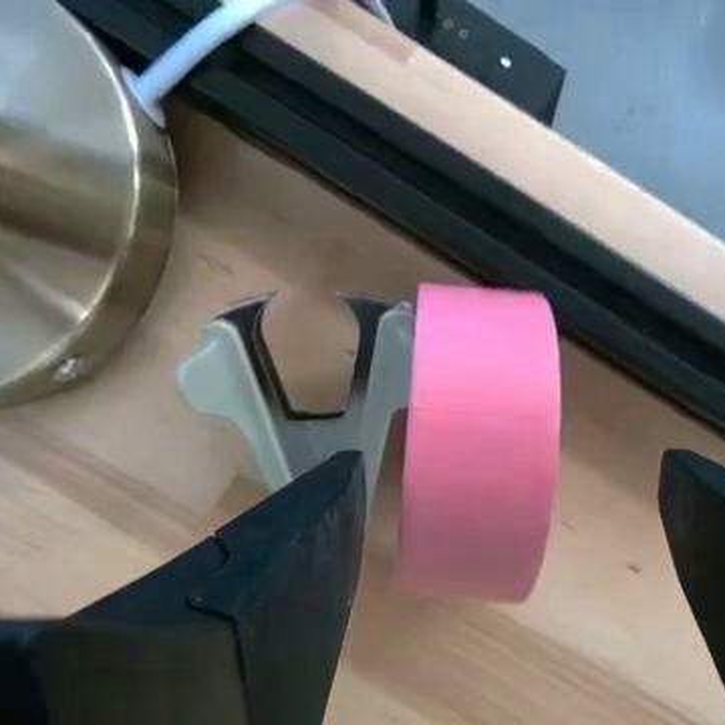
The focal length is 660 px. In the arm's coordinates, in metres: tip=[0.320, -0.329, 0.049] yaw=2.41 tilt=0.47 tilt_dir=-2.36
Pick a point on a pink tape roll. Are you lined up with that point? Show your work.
Pink tape roll: pixel (476, 438)
Spot straight below the gripper: (525, 473)
Offset right in the picture ≈ -0.008 m
Offset up in the picture ≈ 0.006 m
Picture right, in the arm's axes = (cos(yaw), sin(yaw)) = (cos(2.41), sin(2.41)) = (-0.744, 0.668)
Picture up, in the arm's axes = (-sin(yaw), cos(yaw)) = (-0.668, -0.744)
Move = offset right * picture right + offset up * picture up = -0.008 * (-0.744, 0.668) + 0.006 * (-0.668, -0.744) = (0.002, -0.010) m
Target = tip + move = (0.320, -0.329) + (0.002, -0.010) = (0.322, -0.339) m
Distance to move = sqrt(0.002^2 + (-0.010)^2) = 0.010 m
Lined up (within 0.02 m)? 0.010 < 0.02, so yes
